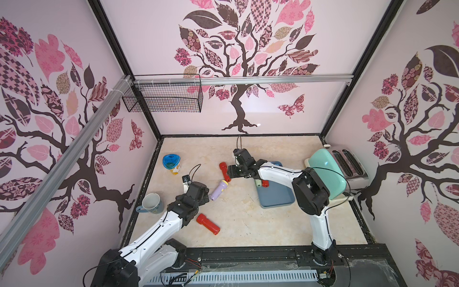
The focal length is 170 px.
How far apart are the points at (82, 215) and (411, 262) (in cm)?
125.0
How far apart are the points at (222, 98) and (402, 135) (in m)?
0.88
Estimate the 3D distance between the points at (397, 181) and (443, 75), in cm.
40.5
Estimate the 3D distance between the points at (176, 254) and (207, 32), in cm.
92.7
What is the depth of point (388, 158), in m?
0.76
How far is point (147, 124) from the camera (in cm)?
114.5
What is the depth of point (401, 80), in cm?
70.3
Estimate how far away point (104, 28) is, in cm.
73.8
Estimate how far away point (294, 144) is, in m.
1.19
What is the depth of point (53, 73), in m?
0.55
